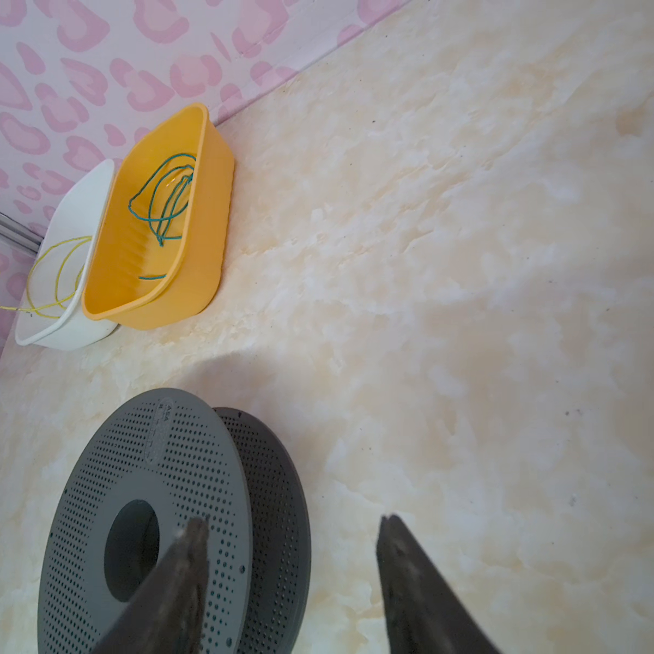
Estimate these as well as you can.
Which way is the dark grey perforated spool at <269, 630> from the gripper, left or right?
Left!
Distance from the end of the fingers to the orange bin at <160, 309>, please.
That's about 30.3 centimetres.
Horizontal alignment with the white bin at <70, 332> requires moving which way, left or right?
Left, that's it.
How far away does the white bin at <70, 332> sit from the point where this was shot?
It's 43.8 centimetres away.
State the up/down offset of the dark grey perforated spool at <269, 630> from the gripper's pointing line in the tool frame.
A correction of 17.5 centimetres down.
